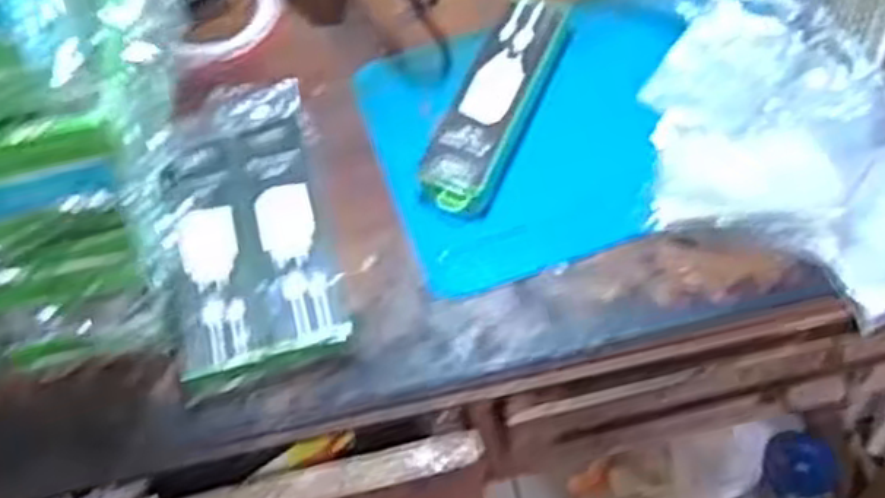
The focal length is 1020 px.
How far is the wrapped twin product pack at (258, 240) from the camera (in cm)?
61.9
